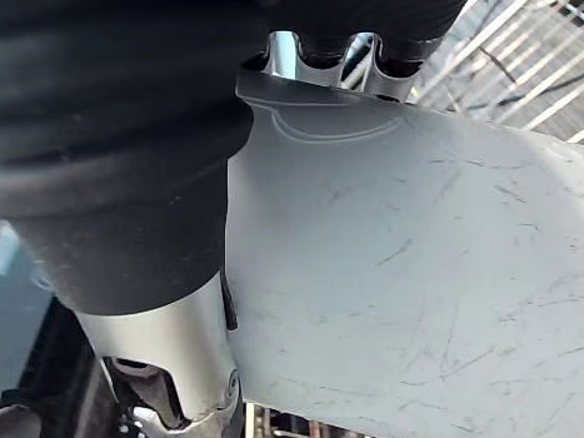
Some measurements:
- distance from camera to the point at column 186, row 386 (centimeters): 7.2
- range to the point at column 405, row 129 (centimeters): 8.9
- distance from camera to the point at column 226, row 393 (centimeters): 8.1
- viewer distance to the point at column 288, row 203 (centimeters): 8.4
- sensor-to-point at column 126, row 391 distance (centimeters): 7.0
